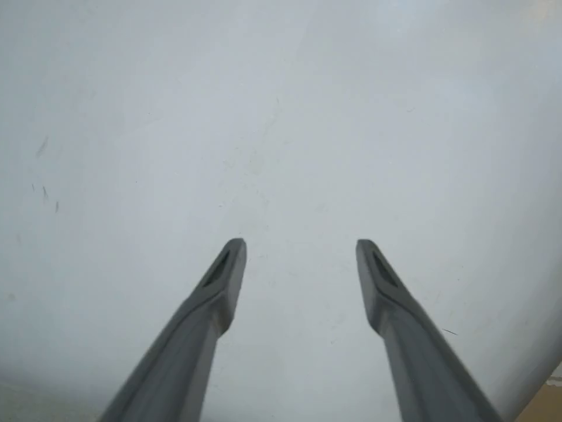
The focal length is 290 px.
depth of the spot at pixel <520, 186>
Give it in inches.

16.8 in.

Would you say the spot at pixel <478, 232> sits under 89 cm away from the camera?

Yes.

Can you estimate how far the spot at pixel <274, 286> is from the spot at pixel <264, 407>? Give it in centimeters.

24.1 cm.

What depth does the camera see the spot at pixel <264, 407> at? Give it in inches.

20.0 in.

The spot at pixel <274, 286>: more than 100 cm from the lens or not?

No.

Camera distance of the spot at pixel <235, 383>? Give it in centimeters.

48.8 cm.

